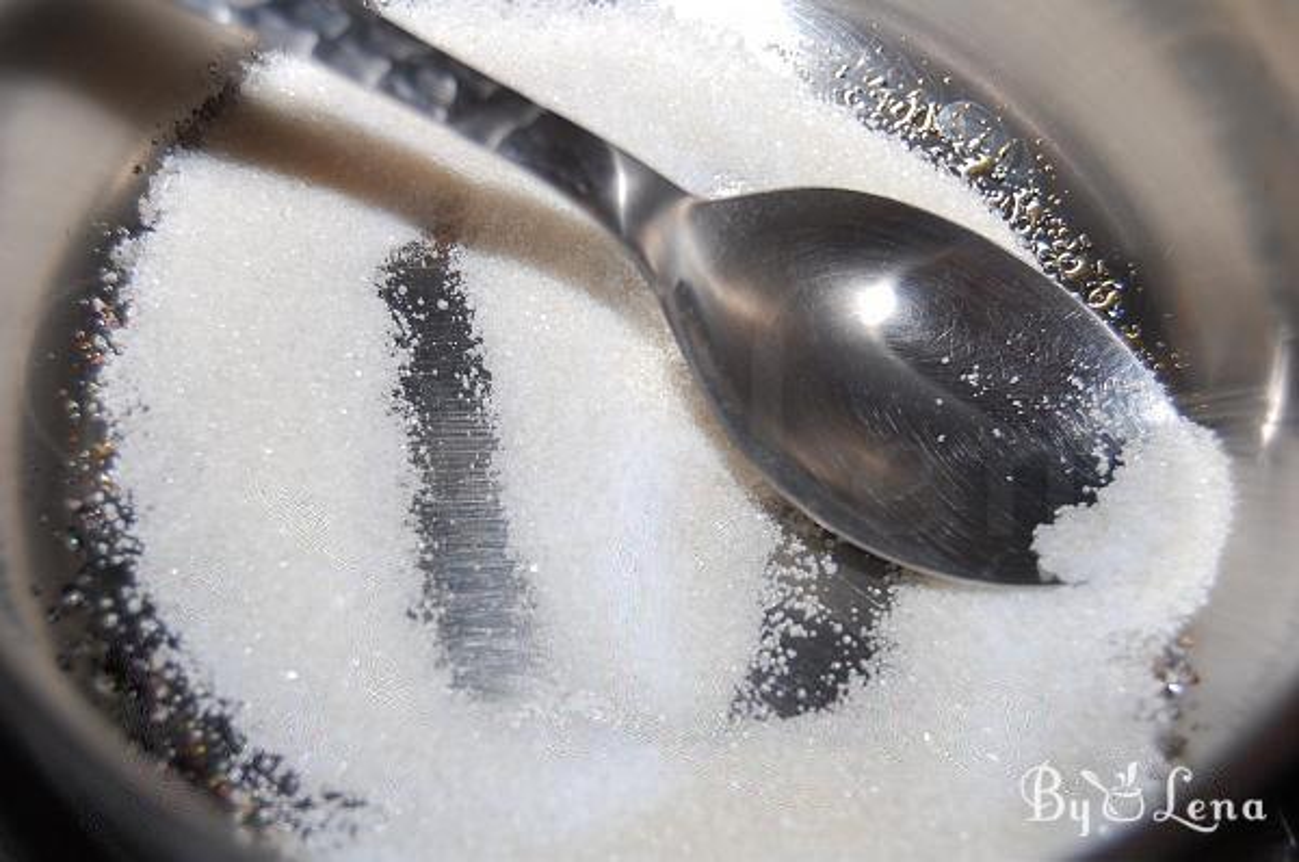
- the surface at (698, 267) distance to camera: 0.198 m
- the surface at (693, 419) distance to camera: 0.197 m
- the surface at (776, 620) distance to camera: 0.191 m
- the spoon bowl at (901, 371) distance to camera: 0.194 m
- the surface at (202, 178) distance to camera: 0.211 m
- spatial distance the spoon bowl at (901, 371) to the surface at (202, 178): 0.084 m
